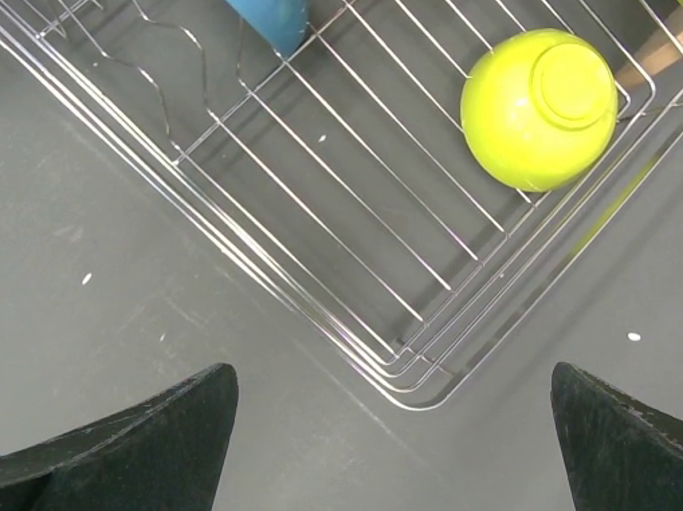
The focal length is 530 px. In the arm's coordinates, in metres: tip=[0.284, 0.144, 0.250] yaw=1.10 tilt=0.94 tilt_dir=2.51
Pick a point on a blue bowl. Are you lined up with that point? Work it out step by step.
Blue bowl: at (270, 3)
Spot straight below the gripper: (325, 346)
Offset right in the image ≈ -0.041 m
Offset up in the image ≈ 0.190 m
Image right, in the arm's axes = (cos(yaw), sin(yaw)) = (cos(1.10), sin(1.10)) = (0.454, 0.891)
Image up, in the arm's axes = (-sin(yaw), cos(yaw)) = (-0.891, 0.454)
Move = offset right * image right + offset up * image up = -0.041 * (0.454, 0.891) + 0.190 * (-0.891, 0.454) = (-0.188, 0.050) m
Goal = tip + move = (0.284, 0.144) + (-0.188, 0.050) = (0.096, 0.194) m
Distance to move = sqrt((-0.188)^2 + 0.050^2) = 0.195 m
Lined up (within 0.02 m)? 0.195 >= 0.02, so no
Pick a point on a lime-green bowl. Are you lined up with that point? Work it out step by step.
Lime-green bowl: at (538, 103)
Spot straight below the gripper: (325, 346)
Offset right in the image ≈ 0.122 m
Offset up in the image ≈ 0.153 m
Image right, in the arm's axes = (cos(yaw), sin(yaw)) = (cos(1.10), sin(1.10)) = (0.454, 0.891)
Image up, in the arm's axes = (-sin(yaw), cos(yaw)) = (-0.891, 0.454)
Move = offset right * image right + offset up * image up = 0.122 * (0.454, 0.891) + 0.153 * (-0.891, 0.454) = (-0.081, 0.178) m
Goal = tip + move = (0.284, 0.144) + (-0.081, 0.178) = (0.203, 0.322) m
Distance to move = sqrt((-0.081)^2 + 0.178^2) = 0.196 m
Lined up (within 0.02 m)? 0.196 >= 0.02, so no
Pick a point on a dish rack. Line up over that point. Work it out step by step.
Dish rack: at (318, 161)
Spot straight below the gripper: (325, 346)
Offset right in the image ≈ -0.008 m
Offset up in the image ≈ 0.132 m
Image right, in the arm's axes = (cos(yaw), sin(yaw)) = (cos(1.10), sin(1.10)) = (0.454, 0.891)
Image up, in the arm's axes = (-sin(yaw), cos(yaw)) = (-0.891, 0.454)
Move = offset right * image right + offset up * image up = -0.008 * (0.454, 0.891) + 0.132 * (-0.891, 0.454) = (-0.121, 0.053) m
Goal = tip + move = (0.284, 0.144) + (-0.121, 0.053) = (0.163, 0.197) m
Distance to move = sqrt((-0.121)^2 + 0.053^2) = 0.132 m
Already lined up (within 0.02 m)? 0.132 >= 0.02, so no
